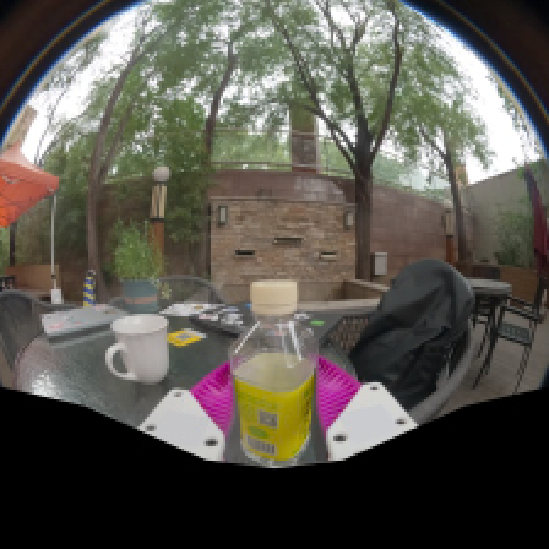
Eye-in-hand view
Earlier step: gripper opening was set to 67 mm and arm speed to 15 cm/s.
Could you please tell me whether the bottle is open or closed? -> Closed, with its cap on.
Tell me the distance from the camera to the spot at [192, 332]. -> It's about 0.500 metres away.
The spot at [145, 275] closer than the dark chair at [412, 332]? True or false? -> False.
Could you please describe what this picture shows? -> A clear bottle with a yellow label is in front of a magenta and white gripper, with a white mug, a potted plant, chairs, trees and a brick wall beyond it.
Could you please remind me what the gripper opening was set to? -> The gripper opening was set to 67 mm.
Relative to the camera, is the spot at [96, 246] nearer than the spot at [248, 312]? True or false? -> False.
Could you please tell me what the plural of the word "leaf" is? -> The plural of "leaf" is "leaves".
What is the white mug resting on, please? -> It is resting on a dark patio table.
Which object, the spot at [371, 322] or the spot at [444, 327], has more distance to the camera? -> Looks like the spot at [371, 322].
